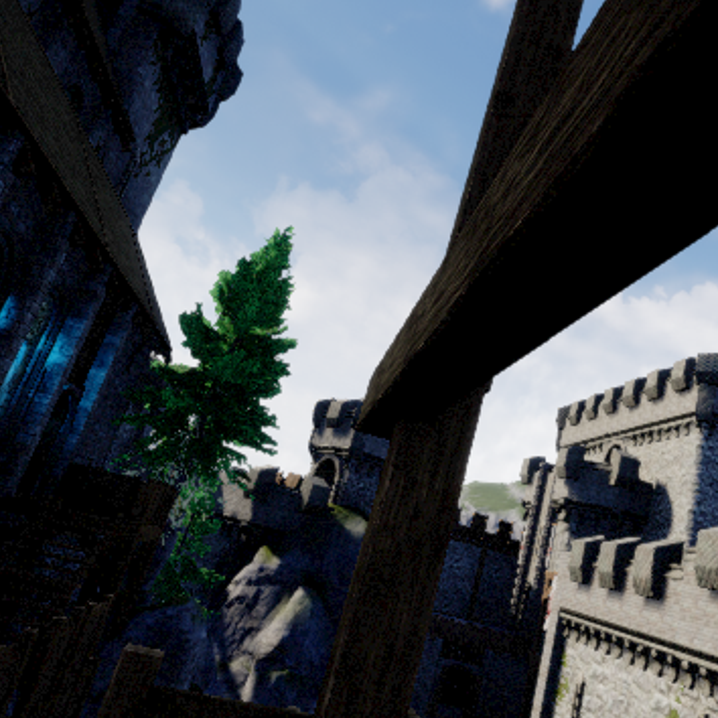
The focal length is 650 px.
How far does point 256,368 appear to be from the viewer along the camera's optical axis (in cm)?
2205

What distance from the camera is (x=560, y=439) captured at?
175 feet

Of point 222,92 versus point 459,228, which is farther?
point 222,92

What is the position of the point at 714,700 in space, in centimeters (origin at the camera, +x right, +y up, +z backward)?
(1118, -1073, -1912)

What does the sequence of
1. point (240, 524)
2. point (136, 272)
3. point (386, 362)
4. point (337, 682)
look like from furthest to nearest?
point (240, 524) > point (136, 272) > point (386, 362) > point (337, 682)

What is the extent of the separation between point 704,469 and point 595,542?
30.8 ft

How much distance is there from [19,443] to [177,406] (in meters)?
6.91

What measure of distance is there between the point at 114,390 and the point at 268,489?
1984 cm

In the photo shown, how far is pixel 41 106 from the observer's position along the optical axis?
13.2 metres

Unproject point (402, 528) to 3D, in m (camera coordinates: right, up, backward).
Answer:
(0.21, -0.73, -2.82)

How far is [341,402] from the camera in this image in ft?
146

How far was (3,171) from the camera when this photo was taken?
11.4 metres

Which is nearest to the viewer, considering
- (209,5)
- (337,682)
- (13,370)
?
(337,682)

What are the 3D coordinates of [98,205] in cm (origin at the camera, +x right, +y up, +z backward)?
(-615, 373, -1681)

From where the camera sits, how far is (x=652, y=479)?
124 ft

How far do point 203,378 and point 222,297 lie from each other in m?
3.01

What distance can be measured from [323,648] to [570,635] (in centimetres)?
1278

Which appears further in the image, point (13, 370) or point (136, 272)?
point (136, 272)

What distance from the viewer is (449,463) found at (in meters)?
2.90

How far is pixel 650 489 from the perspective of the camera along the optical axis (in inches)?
1467

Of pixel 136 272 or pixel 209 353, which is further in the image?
pixel 209 353

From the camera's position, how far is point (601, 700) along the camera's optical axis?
25.6m

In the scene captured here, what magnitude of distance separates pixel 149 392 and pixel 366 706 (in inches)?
813
